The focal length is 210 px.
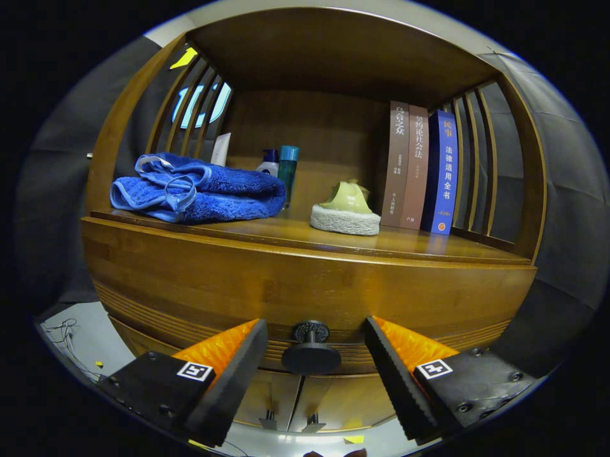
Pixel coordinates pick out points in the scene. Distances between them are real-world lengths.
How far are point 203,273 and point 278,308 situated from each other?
0.194ft

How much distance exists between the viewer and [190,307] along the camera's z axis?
0.440 ft

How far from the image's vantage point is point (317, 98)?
1.432ft

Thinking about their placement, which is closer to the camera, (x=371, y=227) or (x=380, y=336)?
(x=380, y=336)

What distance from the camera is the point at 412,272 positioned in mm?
128

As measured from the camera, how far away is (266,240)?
0.464 ft

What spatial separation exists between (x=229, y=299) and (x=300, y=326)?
5.5cm

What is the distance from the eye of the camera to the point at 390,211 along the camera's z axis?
12.64 inches

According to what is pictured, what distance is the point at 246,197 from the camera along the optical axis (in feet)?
0.739

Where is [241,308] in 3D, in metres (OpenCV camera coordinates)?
(-0.046, 0.065, 0.133)

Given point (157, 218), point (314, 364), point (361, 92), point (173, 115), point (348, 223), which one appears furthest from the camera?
point (361, 92)

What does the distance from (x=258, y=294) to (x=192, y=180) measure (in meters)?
0.125

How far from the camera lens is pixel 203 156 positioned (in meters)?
0.392

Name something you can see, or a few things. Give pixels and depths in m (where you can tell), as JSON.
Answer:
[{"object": "folded blue towel", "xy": [200, 189]}, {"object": "wooden countertop shelf", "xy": [412, 244]}, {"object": "dark round knob", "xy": [312, 352], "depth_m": 0.101}]

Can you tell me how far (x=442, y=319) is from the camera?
13.3 centimetres

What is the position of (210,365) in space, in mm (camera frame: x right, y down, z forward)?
(-48, 76, 72)

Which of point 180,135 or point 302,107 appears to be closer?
point 180,135

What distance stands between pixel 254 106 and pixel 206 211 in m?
0.452
